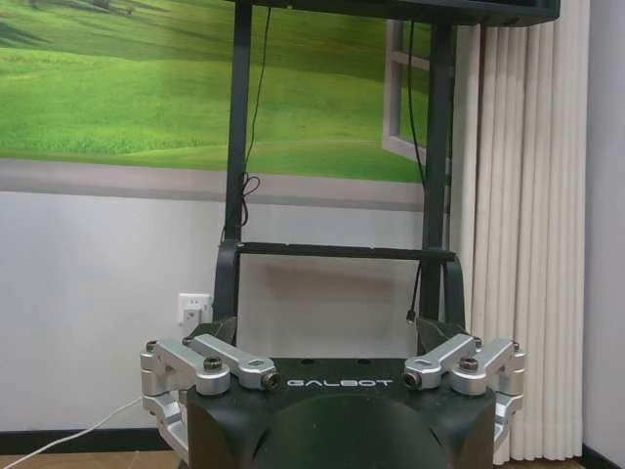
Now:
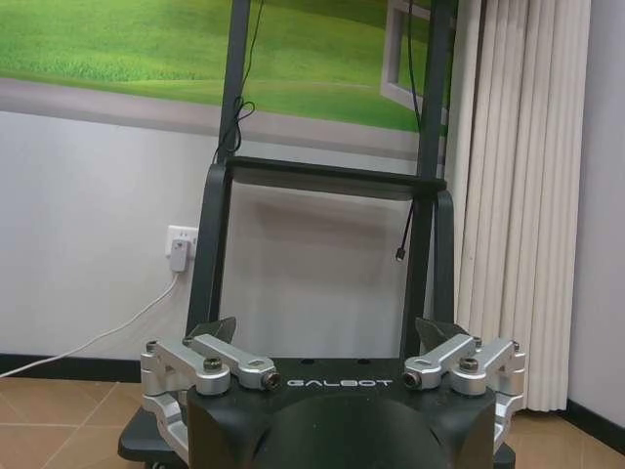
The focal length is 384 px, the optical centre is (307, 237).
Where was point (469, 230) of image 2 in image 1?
[477, 285]
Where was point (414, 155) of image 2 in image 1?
[420, 206]
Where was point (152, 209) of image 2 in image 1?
[162, 278]
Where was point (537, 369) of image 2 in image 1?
[551, 419]
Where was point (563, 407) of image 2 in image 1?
[579, 454]
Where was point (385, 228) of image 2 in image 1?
[394, 282]
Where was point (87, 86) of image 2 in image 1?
[90, 160]
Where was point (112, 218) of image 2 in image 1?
[123, 290]
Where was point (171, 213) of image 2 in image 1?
[181, 281]
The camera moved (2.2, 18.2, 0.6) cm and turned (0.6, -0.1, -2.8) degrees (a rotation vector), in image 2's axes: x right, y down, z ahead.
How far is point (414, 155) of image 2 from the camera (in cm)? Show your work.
Match in image 1: (420, 206)
Lens distortion: small
Without the rotation = (420, 206) rotated by (-0.6, 0.1, 2.8) degrees = (422, 216)
Shift in y = 216 - 155 = 61 px
Pixels from centre = 216 - 237 = -21 px
Depth = (focal length * move down - pixels from centre * move ahead) / shift = (384 * 18.2 - (-21) * 0.6) / 61 = (6988.8 - (-12.6)) / 61 = 7001.4 / 61 = 114.8 cm
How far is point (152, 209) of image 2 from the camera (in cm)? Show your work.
Match in image 1: (162, 278)
Lens distortion: small
Without the rotation = (162, 278) rotated by (-0.6, 0.1, 2.8) degrees = (161, 275)
Shift in y = 275 - 209 = 66 px
Pixels from centre = 275 - 237 = 38 px
Depth = (focal length * move down - pixels from centre * move ahead) / shift = (384 * 18.2 - 38 * 0.6) / 66 = (6988.8 - 22.8) / 66 = 6966 / 66 = 105.5 cm
